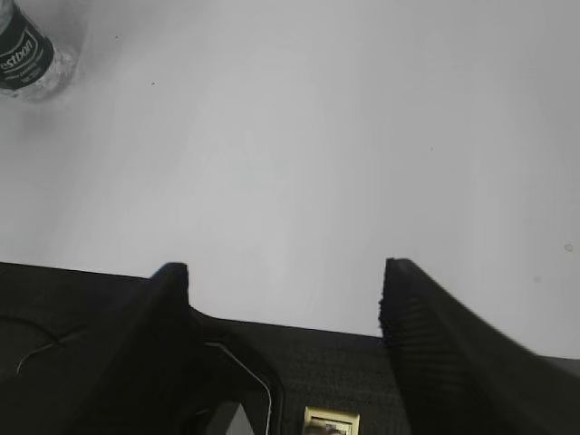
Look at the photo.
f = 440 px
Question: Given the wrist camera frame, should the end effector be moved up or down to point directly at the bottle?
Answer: Up

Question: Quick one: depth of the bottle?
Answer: 33.5 centimetres

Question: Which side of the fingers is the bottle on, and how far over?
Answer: Left by 18.2 centimetres

